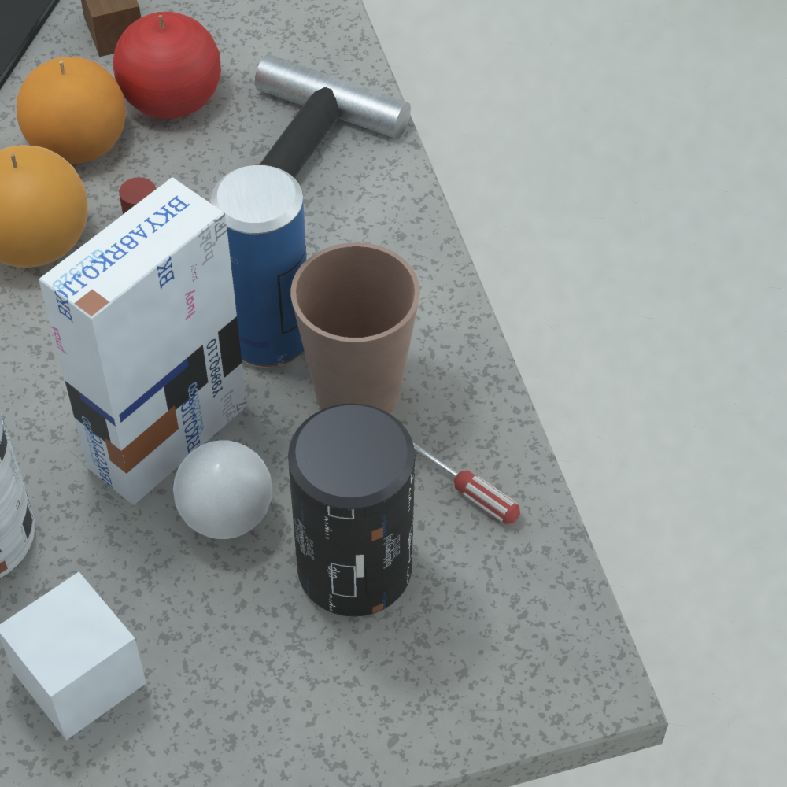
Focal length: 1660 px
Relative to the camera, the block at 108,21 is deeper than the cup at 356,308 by 17.9 centimeters.
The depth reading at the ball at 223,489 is 93.1 centimeters.
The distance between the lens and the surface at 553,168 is 218.3 centimeters.
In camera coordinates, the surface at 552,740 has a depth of 89.9 centimeters.
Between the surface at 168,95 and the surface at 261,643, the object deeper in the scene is the surface at 168,95.
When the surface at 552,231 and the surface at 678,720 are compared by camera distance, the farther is the surface at 552,231.
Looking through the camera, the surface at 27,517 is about 95.2 centimeters away.
